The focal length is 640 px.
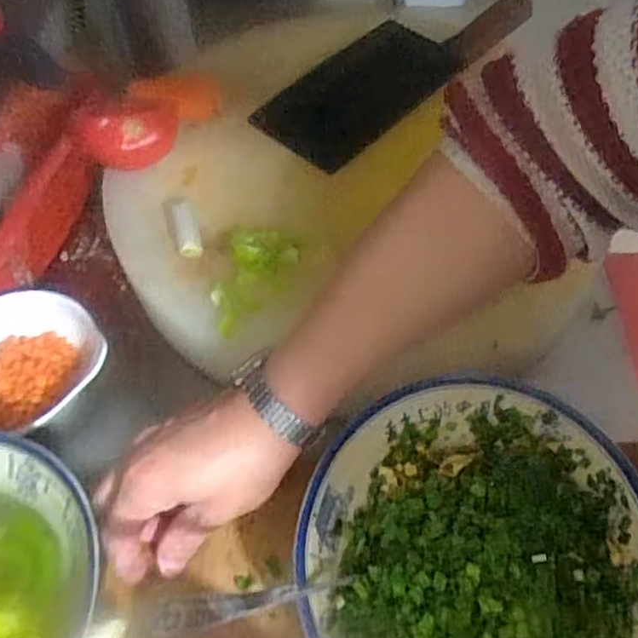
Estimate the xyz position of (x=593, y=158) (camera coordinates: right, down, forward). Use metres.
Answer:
(0.126, -0.074, 0.272)

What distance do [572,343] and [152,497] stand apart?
33.6 centimetres

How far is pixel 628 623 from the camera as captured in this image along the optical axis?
0.32 meters

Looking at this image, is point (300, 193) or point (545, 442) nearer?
point (545, 442)

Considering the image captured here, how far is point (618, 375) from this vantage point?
0.51 m

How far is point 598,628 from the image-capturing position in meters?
0.32

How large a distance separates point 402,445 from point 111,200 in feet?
0.96

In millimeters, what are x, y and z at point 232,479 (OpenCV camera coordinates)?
(-44, 83, 359)

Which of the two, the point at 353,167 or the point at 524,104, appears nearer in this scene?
the point at 524,104

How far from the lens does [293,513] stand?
0.41 m

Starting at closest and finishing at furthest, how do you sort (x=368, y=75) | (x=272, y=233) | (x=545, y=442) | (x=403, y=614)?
(x=403, y=614) < (x=545, y=442) < (x=272, y=233) < (x=368, y=75)

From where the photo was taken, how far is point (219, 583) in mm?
406

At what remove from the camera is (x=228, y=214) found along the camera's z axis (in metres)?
0.53

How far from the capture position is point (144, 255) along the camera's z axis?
0.48 metres

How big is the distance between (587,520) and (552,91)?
0.774ft

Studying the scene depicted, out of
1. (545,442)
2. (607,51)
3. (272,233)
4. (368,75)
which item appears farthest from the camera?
(368,75)

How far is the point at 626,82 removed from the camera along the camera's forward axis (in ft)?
0.79

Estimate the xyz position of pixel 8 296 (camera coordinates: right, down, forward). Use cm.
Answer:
(-22.3, -2.0, 49.8)

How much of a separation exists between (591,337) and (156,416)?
0.35 m

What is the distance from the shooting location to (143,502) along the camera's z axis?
358 millimetres

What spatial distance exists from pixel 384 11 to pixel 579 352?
2.46m

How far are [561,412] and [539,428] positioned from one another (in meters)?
0.02

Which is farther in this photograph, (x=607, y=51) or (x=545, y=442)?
(x=545, y=442)
